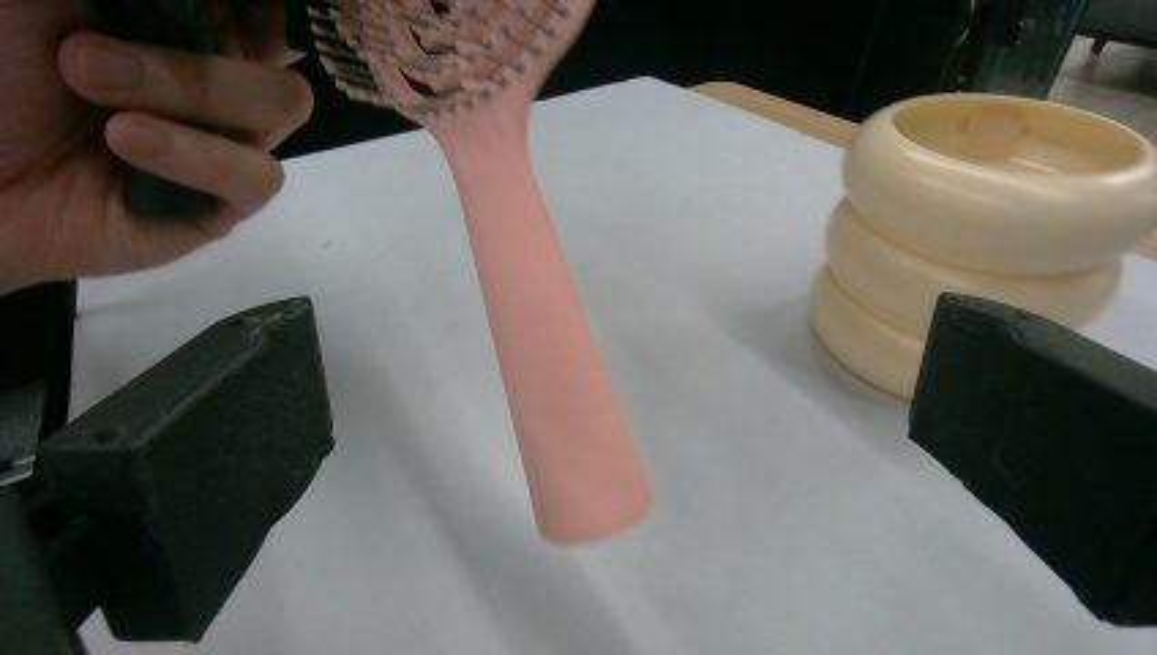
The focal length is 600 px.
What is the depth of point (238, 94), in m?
0.17
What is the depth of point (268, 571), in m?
0.20
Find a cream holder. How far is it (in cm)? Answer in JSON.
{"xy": [997, 208], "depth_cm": 18.4}
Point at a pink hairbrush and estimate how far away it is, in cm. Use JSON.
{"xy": [443, 61], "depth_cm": 14.5}
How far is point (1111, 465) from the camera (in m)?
0.06
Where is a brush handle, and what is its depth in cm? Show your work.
Position in the image: (533, 298)
Opposite edges: (491, 120), (601, 537)
Size in pixels = √((601 − 491)² + (537 − 120)²) = 431 px
Real size ≈ 10.1 cm
Depth = focal length × real size ÷ size in pixels = 600 × 10.1 ÷ 431 = 14.1 cm
